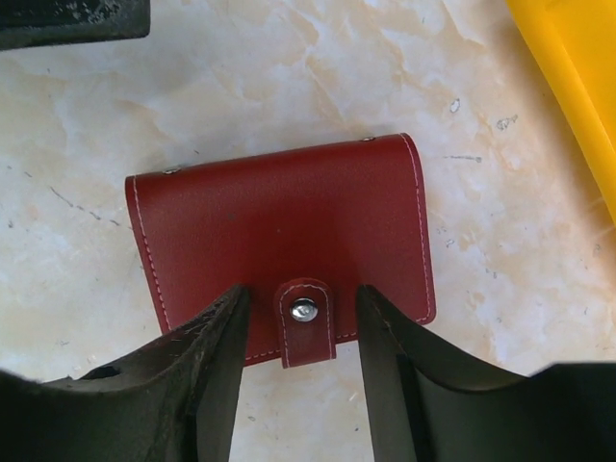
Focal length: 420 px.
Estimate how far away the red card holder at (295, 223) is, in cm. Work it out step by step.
Actual size ≈ 10.1 cm
Edges: (148, 281), (427, 236)
Size in the image = √((427 - 148)² + (281 - 236)²) = 283 px
Depth = focal length · actual size / size in the image = 420 · 10.1 / 283 = 15.0 cm
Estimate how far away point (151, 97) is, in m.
0.152
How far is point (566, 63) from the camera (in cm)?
14.5
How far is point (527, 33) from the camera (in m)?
0.147
